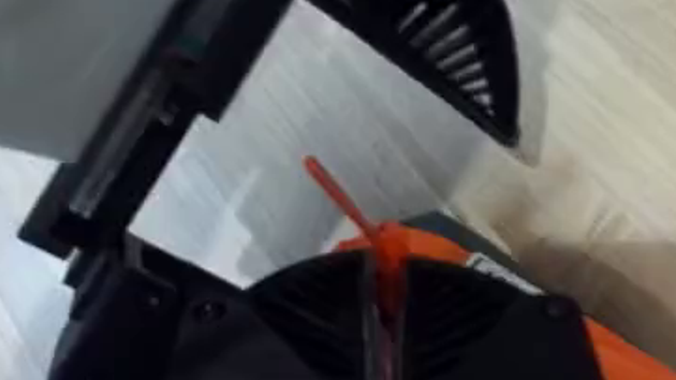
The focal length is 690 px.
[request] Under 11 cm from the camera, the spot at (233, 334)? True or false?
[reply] False
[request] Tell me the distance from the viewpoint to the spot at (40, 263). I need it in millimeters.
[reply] 380 mm
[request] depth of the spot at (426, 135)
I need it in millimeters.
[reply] 317 mm
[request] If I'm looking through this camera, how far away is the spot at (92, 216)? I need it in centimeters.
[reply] 17.8 cm
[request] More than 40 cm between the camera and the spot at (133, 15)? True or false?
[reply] False
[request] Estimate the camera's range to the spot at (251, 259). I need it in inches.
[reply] 13.3 in
